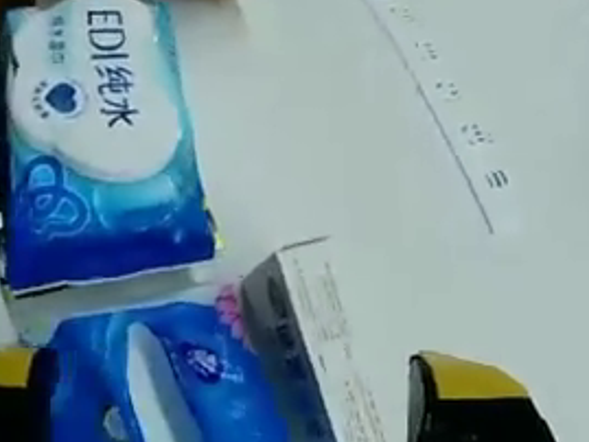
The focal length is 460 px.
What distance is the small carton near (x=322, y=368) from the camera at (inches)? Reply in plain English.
The small carton near (x=322, y=368) is at a depth of 7.4 in.
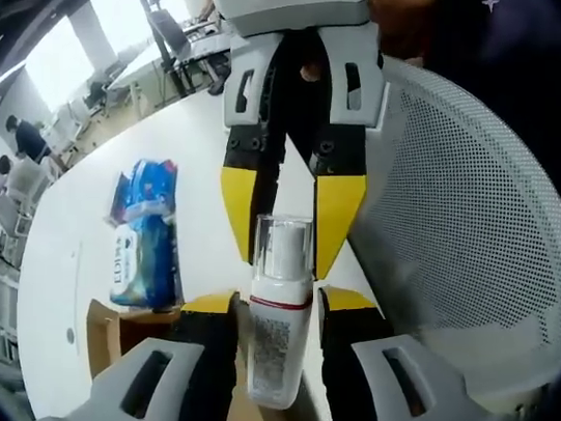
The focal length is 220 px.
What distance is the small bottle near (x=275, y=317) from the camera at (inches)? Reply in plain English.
The small bottle near (x=275, y=317) is at a depth of 3.6 in.
